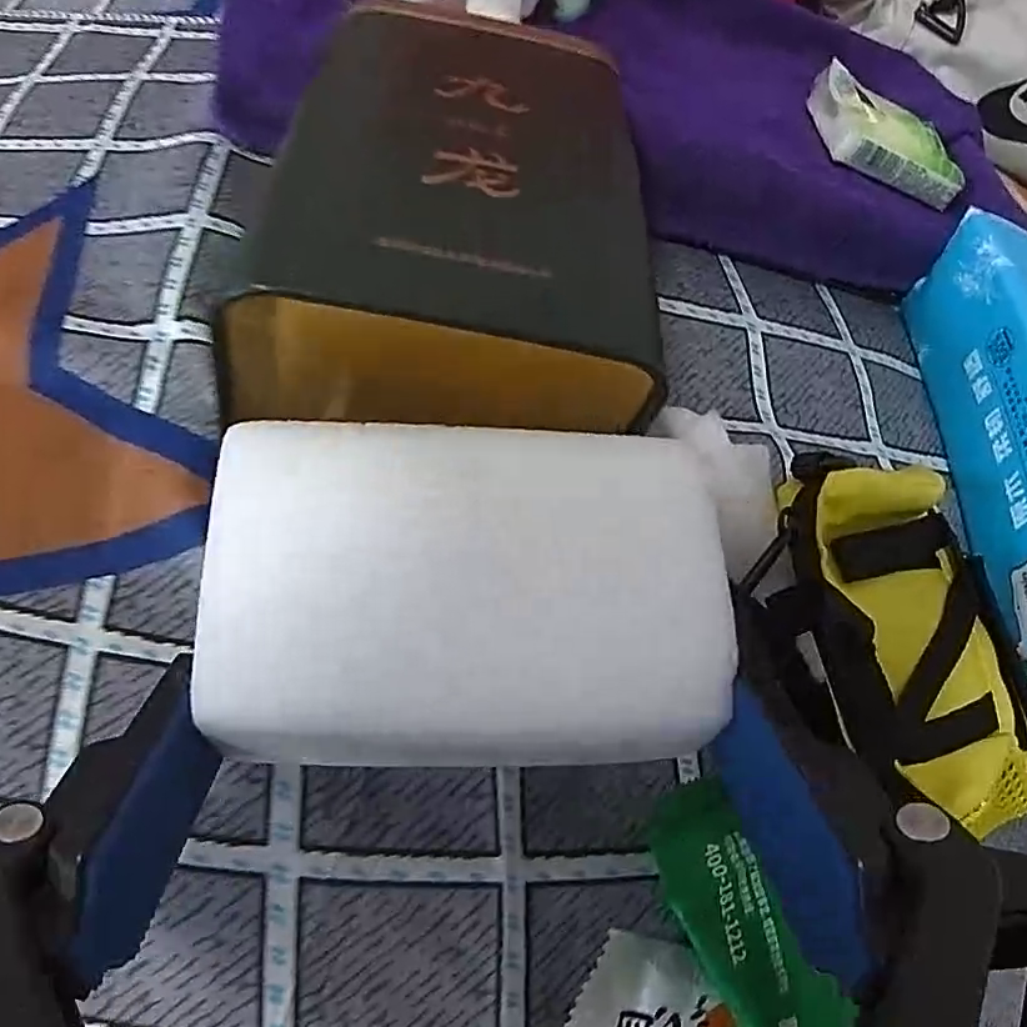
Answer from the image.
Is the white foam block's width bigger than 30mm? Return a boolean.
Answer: true
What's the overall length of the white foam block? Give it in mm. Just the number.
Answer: 77
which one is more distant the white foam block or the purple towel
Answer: purple towel
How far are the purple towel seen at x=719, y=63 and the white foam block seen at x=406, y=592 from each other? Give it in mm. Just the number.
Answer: 339
